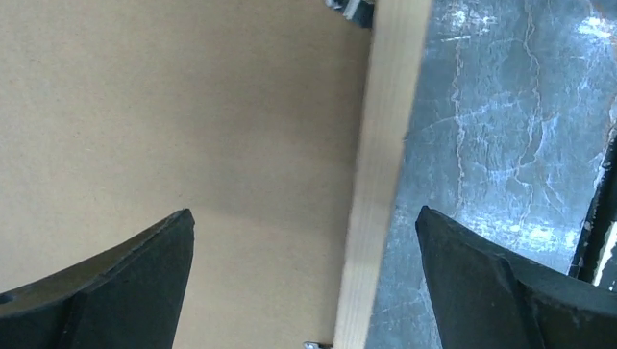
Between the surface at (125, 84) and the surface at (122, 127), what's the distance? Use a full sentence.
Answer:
Between the surface at (125, 84) and the surface at (122, 127), the distance is 2.3cm.
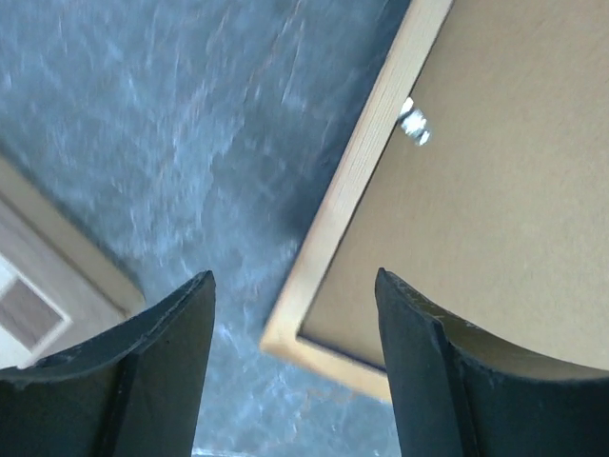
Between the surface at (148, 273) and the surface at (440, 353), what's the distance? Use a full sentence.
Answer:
Between the surface at (148, 273) and the surface at (440, 353), the distance is 18.2cm.
